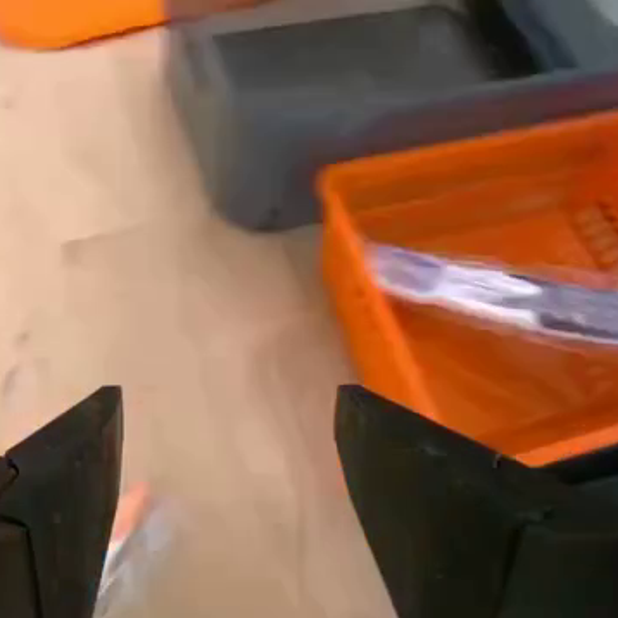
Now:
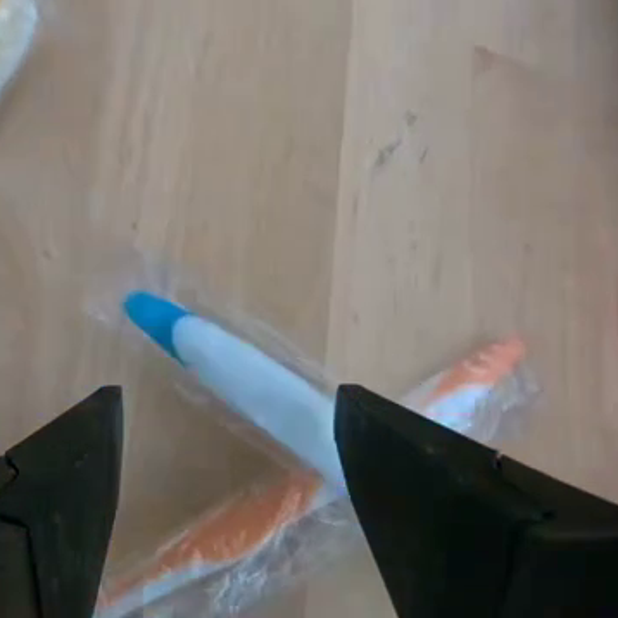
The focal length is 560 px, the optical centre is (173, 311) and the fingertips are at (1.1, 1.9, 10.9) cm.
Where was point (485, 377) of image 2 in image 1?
[116, 538]
